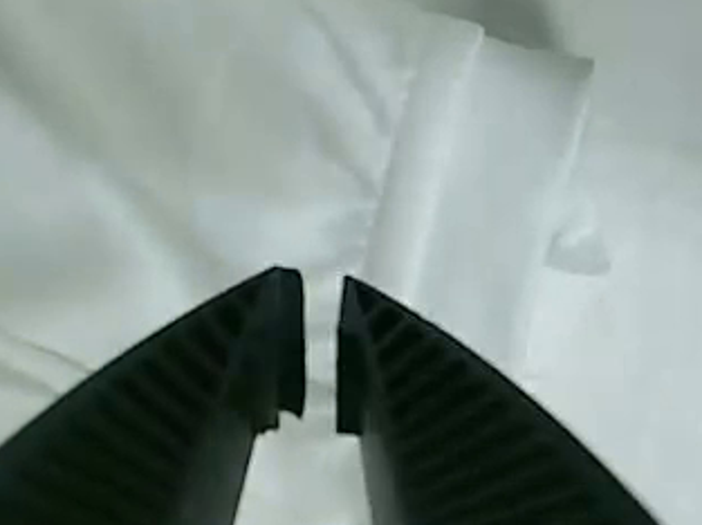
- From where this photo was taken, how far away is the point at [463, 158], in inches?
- 6.7 inches
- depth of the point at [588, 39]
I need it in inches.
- 6.4 inches
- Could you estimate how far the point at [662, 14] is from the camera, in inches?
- 6.4 inches
